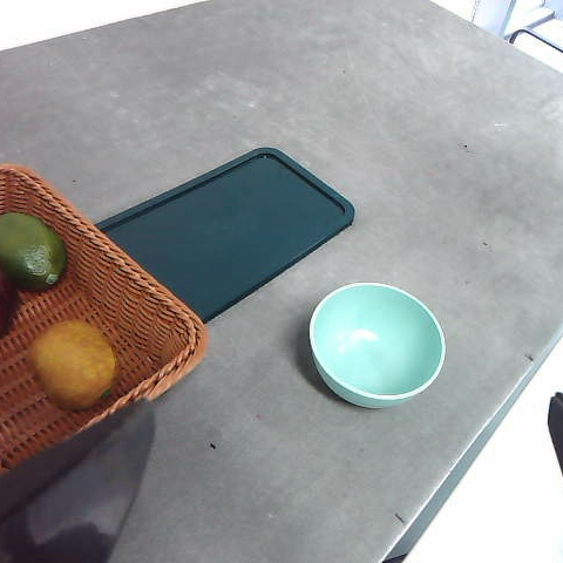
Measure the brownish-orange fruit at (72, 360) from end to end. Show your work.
Actual span ≈ 6.6 cm
Edges: (48, 329), (101, 398)
Apparent span = √((101 - 48)² + (398 - 329)²) = 87 px
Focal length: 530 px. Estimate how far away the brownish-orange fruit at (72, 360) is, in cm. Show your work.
Distance from the camera = focal length × actual span / apparent span = 530 × 6.6 / 87 = 40.2 cm
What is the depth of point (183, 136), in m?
0.674
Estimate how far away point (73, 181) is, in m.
0.589
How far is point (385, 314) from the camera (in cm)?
50.7
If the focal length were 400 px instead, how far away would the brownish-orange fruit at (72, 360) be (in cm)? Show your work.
Distance from the camera = focal length × actual span / apparent span = 400 × 6.6 / 87 = 30.3 cm
